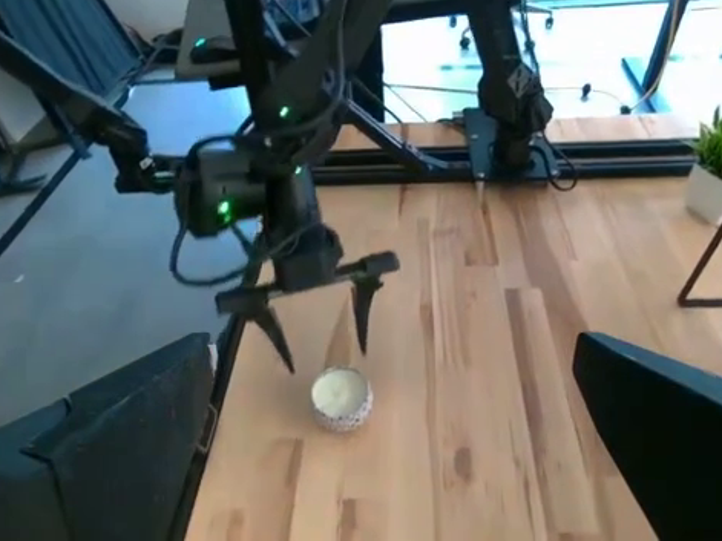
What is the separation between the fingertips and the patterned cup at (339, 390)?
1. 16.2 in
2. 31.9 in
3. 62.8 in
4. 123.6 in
1
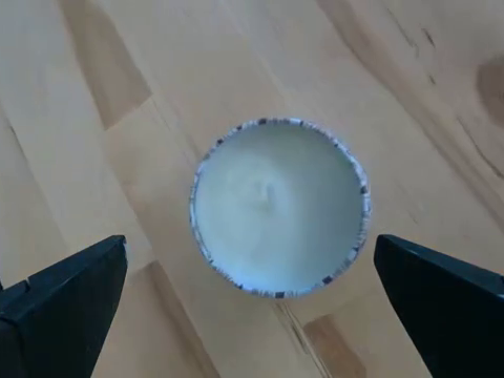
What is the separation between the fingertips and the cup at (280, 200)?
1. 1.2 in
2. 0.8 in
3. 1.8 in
2
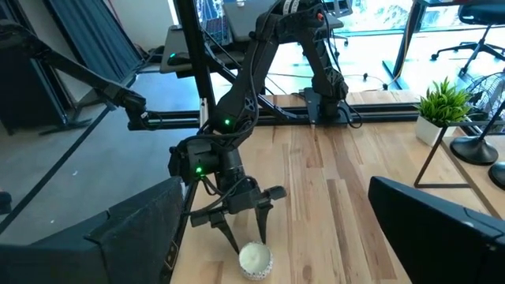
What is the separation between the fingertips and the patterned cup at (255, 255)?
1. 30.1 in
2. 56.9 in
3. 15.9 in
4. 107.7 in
3
